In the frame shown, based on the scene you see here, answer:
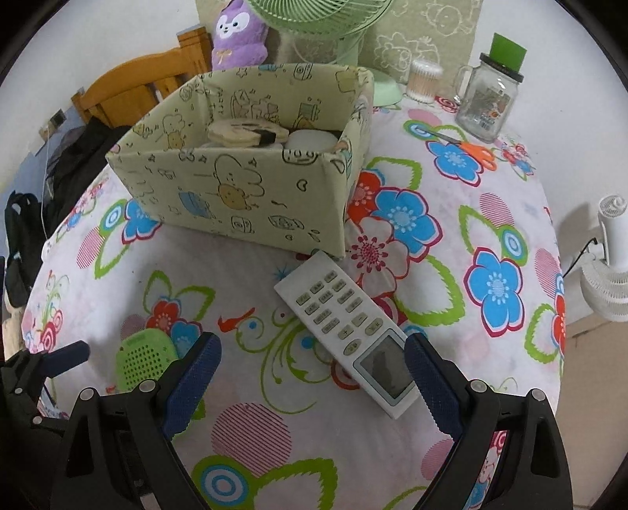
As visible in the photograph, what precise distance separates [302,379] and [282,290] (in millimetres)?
63

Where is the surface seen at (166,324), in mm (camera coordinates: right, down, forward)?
(-122, 46, 172)

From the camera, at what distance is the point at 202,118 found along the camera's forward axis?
0.222m

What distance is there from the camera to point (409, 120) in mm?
285

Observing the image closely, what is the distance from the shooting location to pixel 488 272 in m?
0.182

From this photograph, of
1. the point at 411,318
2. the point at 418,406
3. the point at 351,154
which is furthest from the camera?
the point at 411,318

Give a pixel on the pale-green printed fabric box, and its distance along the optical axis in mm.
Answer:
(251,188), 124 mm

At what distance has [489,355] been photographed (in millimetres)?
151

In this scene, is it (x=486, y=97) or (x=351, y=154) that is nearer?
(x=351, y=154)

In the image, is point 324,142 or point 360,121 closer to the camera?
point 360,121

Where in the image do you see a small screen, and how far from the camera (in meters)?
(384, 367), 0.138 meters

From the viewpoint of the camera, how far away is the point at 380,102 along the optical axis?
0.982 ft

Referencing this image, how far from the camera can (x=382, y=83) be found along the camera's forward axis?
1.000 feet

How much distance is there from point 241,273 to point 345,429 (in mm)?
142

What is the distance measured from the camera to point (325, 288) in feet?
0.528

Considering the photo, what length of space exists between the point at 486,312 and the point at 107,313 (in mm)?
356

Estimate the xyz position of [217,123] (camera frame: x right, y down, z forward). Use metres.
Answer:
(-0.098, -0.150, 0.203)

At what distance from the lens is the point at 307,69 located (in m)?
0.171

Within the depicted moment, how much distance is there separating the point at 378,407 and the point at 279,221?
0.469ft
